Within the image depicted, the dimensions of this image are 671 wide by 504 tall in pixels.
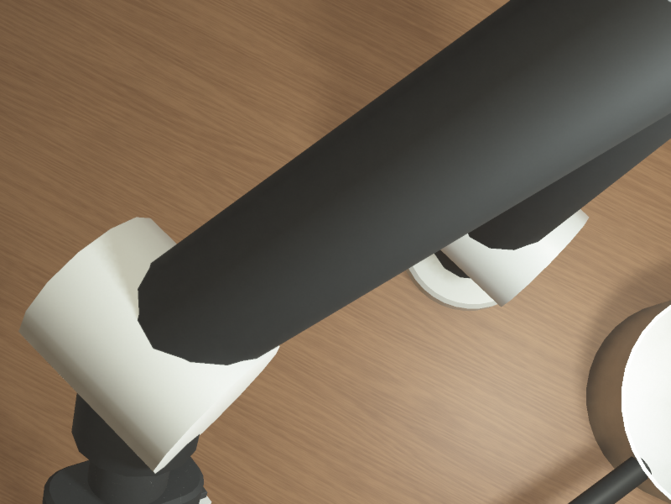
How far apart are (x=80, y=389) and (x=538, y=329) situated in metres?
0.501

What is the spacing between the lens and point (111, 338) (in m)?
0.458

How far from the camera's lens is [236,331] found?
43.9 cm

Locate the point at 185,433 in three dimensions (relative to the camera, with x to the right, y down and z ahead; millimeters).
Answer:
(-80, 96, 455)

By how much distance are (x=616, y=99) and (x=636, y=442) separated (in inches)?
22.49

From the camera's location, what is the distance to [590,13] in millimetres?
329

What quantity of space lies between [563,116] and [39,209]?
650 mm

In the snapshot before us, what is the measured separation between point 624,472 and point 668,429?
140 millimetres

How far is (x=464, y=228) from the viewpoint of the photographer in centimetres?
39.7

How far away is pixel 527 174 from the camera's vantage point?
1.204 ft

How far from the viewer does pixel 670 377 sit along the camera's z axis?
2.729 feet

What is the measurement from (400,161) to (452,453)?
1.691ft

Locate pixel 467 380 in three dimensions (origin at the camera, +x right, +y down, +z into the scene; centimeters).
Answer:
(12.9, 12.5, 83.7)

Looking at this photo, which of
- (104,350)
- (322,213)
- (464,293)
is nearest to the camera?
(322,213)

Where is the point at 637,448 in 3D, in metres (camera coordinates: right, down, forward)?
(0.290, 0.189, 0.822)

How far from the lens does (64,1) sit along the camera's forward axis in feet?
2.937

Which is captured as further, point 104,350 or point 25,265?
point 25,265

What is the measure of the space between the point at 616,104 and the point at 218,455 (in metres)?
0.595

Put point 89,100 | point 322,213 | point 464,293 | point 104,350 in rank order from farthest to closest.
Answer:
1. point 89,100
2. point 464,293
3. point 104,350
4. point 322,213

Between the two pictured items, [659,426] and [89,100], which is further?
[89,100]

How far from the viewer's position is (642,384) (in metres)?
0.831

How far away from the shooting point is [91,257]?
46.7 centimetres

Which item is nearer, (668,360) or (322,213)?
(322,213)
